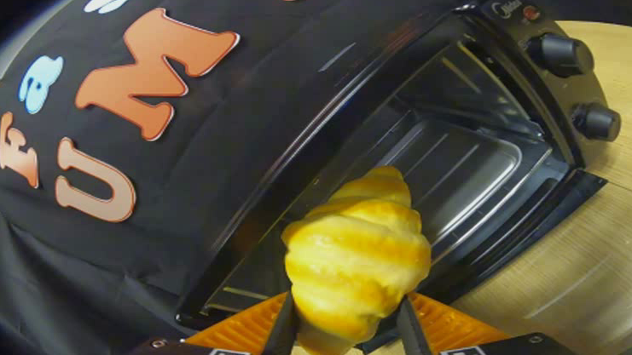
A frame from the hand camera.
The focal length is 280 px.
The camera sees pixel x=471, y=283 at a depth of 7.1 in.
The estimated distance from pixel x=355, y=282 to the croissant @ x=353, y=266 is 0.3 in.
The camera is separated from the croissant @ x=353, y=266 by 4.4 in.
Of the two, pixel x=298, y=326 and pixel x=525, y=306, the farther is pixel x=525, y=306.
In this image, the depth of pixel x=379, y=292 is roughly 4.4 in.
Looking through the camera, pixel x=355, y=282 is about 4.4 in away.
